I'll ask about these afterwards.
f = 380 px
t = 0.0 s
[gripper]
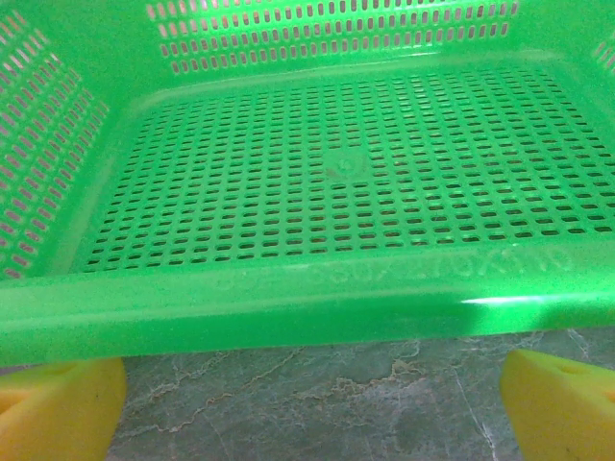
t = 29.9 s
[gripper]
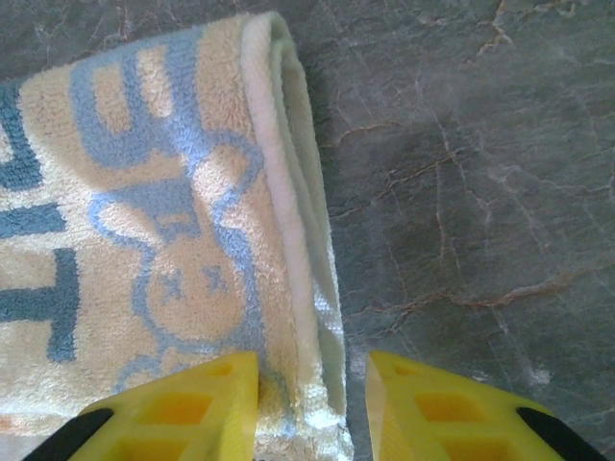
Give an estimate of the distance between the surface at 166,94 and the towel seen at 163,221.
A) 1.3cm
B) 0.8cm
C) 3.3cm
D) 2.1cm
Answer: C)
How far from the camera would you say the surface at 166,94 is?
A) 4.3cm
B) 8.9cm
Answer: B)
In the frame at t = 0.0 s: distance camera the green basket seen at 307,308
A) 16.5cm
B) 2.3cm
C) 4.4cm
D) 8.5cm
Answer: D)
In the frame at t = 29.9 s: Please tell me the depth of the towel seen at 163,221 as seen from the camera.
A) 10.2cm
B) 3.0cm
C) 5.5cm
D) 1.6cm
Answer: A)
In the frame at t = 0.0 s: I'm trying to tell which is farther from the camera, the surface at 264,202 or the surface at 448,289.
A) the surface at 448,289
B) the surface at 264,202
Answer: B)
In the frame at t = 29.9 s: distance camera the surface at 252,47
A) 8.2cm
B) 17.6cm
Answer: A)
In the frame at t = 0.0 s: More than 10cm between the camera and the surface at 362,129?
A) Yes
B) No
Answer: A)
